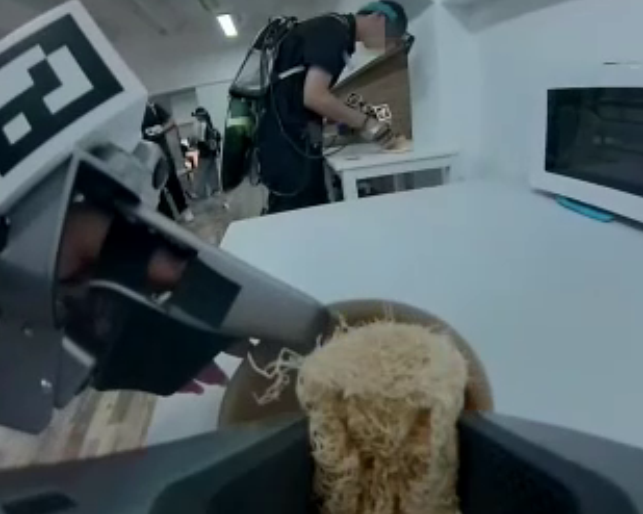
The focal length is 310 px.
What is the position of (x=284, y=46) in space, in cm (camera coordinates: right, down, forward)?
(-19.0, -88.9, 121.6)

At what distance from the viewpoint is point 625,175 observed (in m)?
0.33

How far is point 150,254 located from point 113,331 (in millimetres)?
41

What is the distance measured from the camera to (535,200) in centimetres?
51.3

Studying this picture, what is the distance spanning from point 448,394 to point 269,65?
57.83 inches

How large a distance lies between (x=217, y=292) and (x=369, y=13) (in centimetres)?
156.6

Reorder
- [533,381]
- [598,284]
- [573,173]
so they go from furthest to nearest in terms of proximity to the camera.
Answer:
[573,173], [598,284], [533,381]

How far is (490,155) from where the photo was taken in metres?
1.32

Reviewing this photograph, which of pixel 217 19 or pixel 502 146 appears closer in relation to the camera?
pixel 502 146

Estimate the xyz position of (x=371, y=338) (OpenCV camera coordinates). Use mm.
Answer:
(16, 27, 103)

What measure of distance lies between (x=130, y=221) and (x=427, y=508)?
0.14 m

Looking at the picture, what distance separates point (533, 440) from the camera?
5.8cm

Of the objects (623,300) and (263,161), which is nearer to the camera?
(623,300)

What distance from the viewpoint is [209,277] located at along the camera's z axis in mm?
129

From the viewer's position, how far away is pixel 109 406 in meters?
1.24

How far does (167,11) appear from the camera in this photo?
4.17 metres

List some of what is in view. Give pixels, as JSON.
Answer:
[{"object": "bowl", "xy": [479, 377]}]

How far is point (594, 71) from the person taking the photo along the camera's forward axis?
1.110 ft
